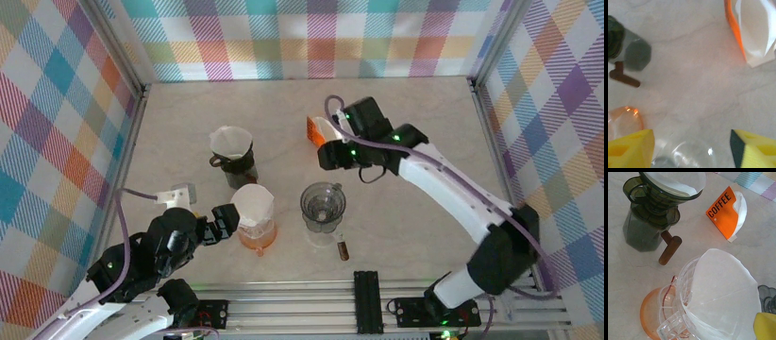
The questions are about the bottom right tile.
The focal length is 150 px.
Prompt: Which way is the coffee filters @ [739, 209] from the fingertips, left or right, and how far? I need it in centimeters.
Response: right 17.2 centimeters

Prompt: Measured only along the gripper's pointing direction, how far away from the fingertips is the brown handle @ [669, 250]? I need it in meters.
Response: roughly 0.200 meters

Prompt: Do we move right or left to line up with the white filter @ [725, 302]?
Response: right

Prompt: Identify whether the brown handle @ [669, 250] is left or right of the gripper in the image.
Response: left

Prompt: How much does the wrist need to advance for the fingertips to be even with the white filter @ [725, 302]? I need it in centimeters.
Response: roughly 8.4 centimeters

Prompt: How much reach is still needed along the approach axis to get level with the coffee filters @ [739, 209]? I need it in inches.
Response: roughly 14.5 inches

